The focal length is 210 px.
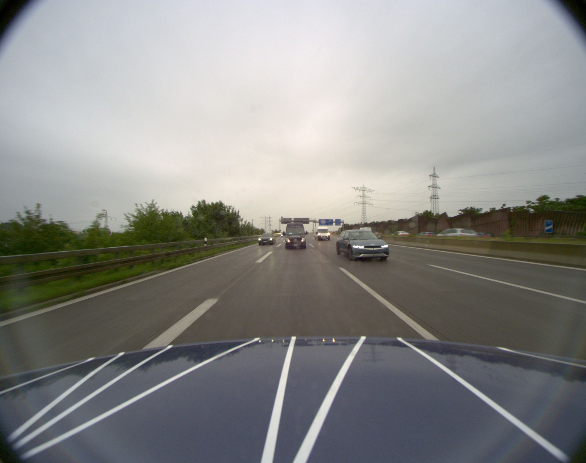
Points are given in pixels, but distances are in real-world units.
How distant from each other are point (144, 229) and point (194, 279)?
14329 millimetres

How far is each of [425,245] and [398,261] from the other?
26.5 ft

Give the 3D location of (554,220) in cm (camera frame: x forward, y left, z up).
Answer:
(2492, -3158, 166)

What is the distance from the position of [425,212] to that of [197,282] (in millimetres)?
64504

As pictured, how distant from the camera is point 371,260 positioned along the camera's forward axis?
11271 mm

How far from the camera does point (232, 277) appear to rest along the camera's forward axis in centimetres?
783

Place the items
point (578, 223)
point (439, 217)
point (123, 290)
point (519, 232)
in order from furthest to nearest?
point (439, 217) > point (519, 232) > point (578, 223) > point (123, 290)

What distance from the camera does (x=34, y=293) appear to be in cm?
534

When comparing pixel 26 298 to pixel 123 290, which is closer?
pixel 26 298

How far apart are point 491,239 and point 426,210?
52.0m

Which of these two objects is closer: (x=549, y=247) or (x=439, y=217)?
(x=549, y=247)

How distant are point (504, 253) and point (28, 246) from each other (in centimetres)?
2753

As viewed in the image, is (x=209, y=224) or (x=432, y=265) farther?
(x=209, y=224)

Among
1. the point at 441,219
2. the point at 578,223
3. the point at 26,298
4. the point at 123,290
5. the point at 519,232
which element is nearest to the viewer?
the point at 26,298

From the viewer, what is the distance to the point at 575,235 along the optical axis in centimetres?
2310

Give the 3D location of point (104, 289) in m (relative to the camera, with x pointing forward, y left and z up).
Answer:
(6.35, 5.86, -1.71)

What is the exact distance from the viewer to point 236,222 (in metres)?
37.3

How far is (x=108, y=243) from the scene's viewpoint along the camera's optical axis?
1331 centimetres

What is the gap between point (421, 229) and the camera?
51869mm

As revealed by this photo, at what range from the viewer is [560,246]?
895 centimetres

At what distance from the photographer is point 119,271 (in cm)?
731

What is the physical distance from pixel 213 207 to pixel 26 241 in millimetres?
18302

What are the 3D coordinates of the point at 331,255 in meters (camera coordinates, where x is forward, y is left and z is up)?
(14.10, -2.58, -1.47)
